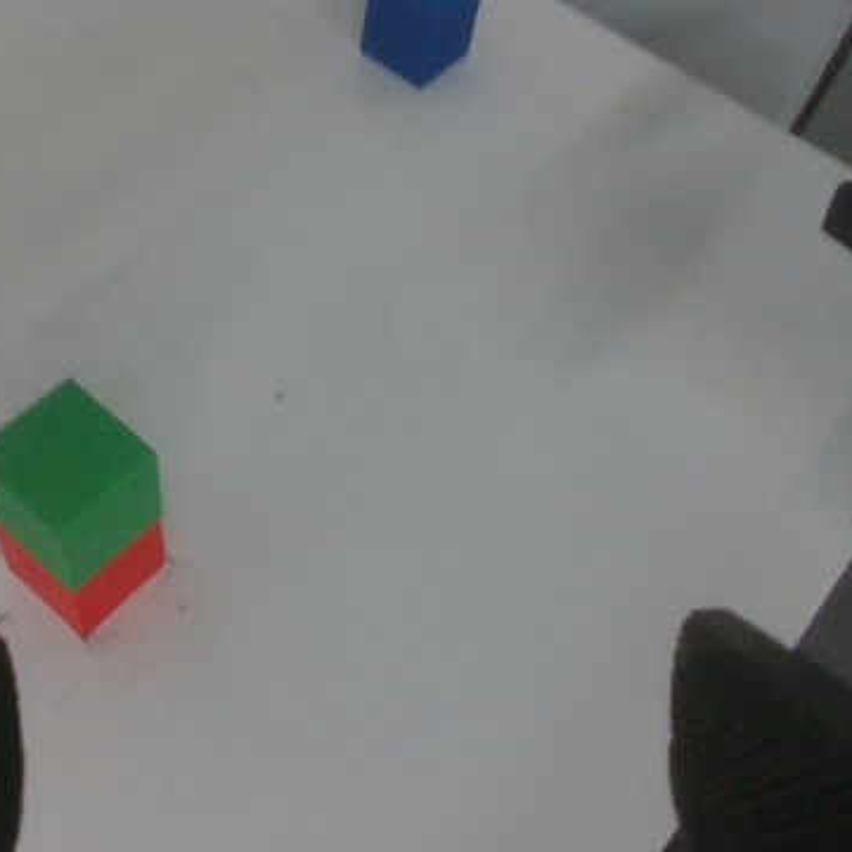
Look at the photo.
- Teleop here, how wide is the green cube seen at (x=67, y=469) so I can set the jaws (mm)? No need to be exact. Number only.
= 69
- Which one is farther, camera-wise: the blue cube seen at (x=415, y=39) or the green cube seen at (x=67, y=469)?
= blue cube
